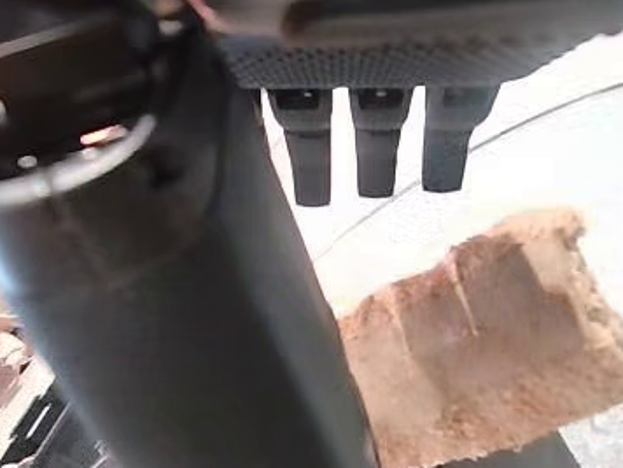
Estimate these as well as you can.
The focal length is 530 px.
the spot at [417, 298] camera range: 6.8 in
the spot at [606, 437] distance to camera: 6.8 in
direct distance the spot at [350, 65]–the spot at [557, 319]: 4.5 in
nearer the camera, the spot at [350, 65] or the spot at [557, 319]: the spot at [350, 65]
distance between the spot at [216, 205] and the spot at [198, 251]: 0.2 in
distance camera to the spot at [366, 351]: 6.9 in
the spot at [366, 351] to the spot at [606, 437] straight line: 3.3 in
the spot at [216, 205] observed depth: 2.4 in
